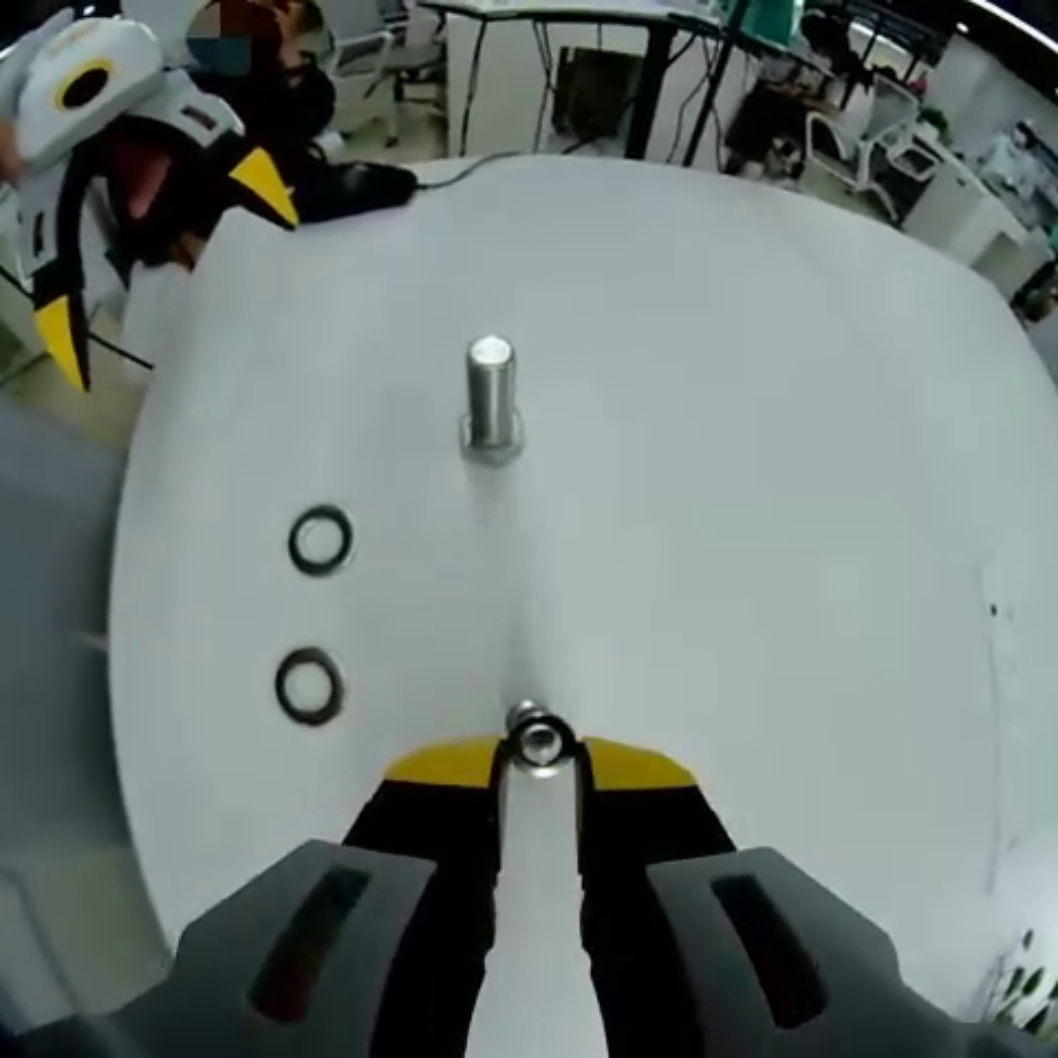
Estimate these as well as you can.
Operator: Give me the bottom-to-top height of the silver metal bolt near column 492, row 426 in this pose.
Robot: 66 millimeters
